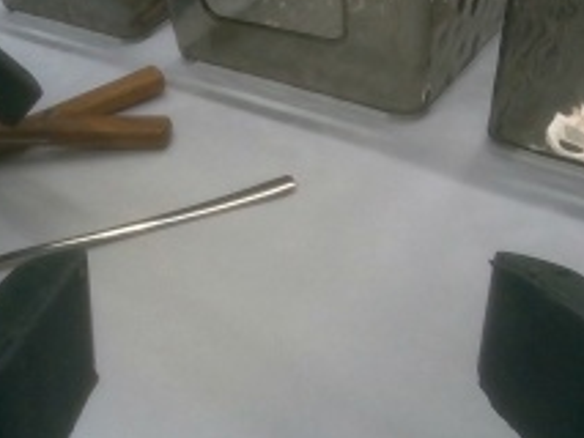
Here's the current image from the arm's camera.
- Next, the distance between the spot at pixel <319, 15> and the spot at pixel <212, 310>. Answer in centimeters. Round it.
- 14 cm
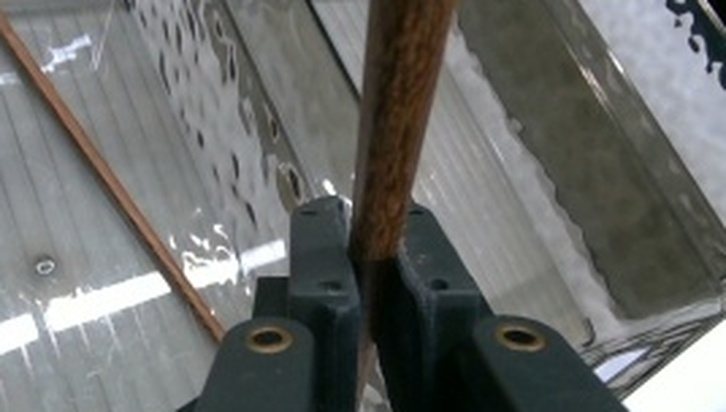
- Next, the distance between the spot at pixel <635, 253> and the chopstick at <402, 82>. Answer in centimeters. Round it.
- 29 cm
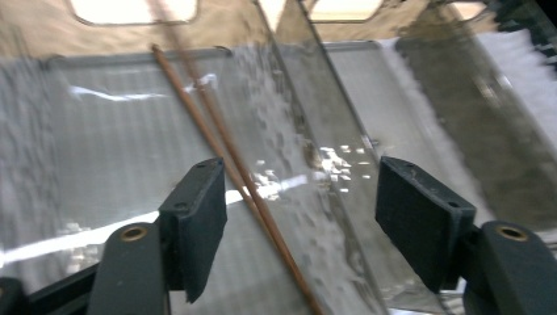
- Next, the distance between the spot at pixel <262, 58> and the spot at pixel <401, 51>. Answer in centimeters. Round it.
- 21 cm
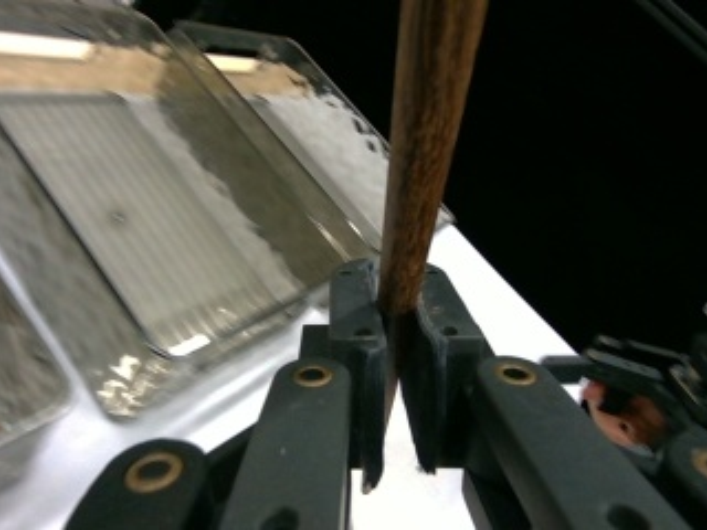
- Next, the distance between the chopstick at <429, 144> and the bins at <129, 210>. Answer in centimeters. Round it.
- 32 cm
